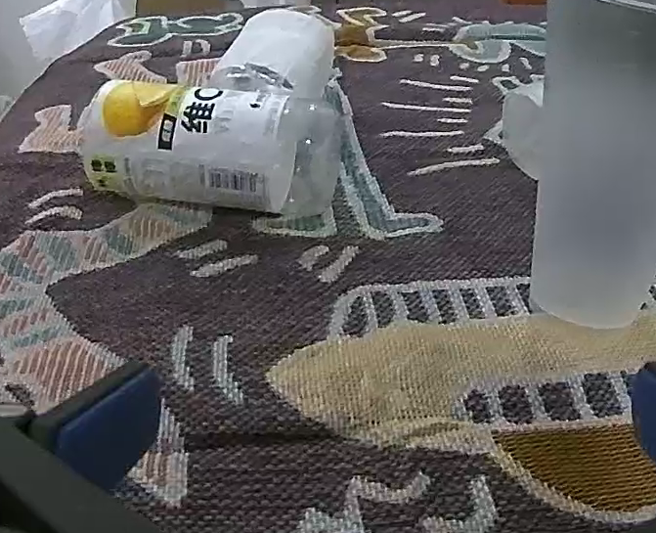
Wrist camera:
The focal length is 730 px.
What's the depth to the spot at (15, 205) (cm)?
It's about 38.6 centimetres away.
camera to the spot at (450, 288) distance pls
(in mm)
The depth is 332 millimetres.
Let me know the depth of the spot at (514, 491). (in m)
0.237 metres or so.
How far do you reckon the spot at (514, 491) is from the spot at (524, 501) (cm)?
Around 0.5 centimetres.
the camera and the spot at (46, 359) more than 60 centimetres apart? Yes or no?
No.
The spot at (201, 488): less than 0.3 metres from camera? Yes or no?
Yes.
